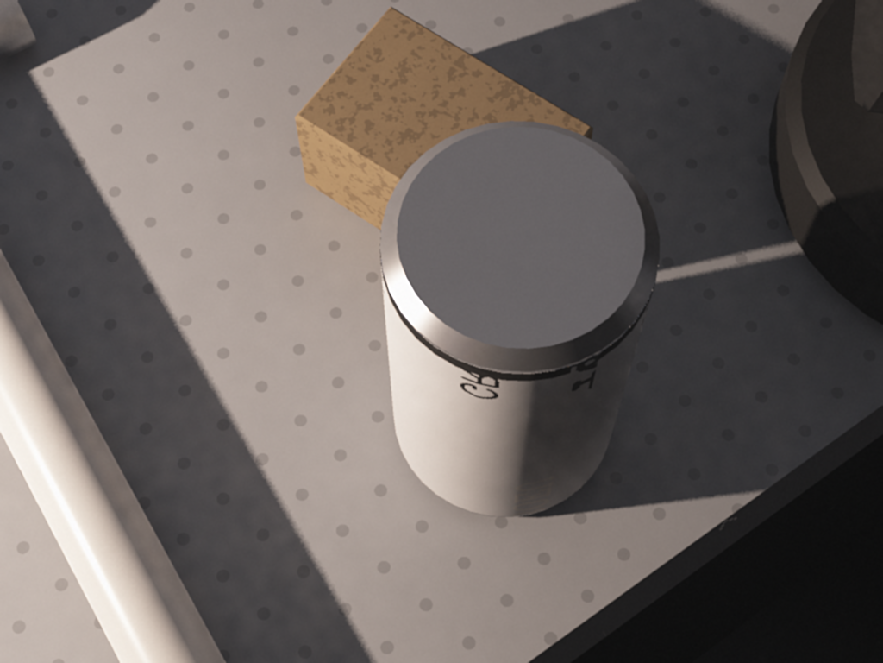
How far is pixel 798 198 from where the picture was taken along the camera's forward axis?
18.98 inches

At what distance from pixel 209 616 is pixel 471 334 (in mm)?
147

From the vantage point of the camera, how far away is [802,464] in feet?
0.958

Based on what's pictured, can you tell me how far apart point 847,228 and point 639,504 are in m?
0.103

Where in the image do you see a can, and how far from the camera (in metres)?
(513,311), 0.357 metres

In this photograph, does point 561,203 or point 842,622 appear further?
point 842,622

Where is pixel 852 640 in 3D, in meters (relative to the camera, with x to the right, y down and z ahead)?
(0.117, 0.088, 0.446)

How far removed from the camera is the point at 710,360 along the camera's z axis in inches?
19.06

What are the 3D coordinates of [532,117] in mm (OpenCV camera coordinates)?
(27, -64, 470)

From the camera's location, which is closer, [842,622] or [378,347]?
[842,622]

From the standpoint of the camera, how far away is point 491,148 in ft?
1.227

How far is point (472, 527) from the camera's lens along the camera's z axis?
0.463 meters

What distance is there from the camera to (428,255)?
1.190 ft

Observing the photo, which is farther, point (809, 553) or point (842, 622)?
point (842, 622)

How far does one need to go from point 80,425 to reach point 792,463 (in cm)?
21.1

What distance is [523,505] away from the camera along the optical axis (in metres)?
0.450

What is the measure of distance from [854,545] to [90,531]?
0.707ft

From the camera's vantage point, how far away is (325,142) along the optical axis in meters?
0.472
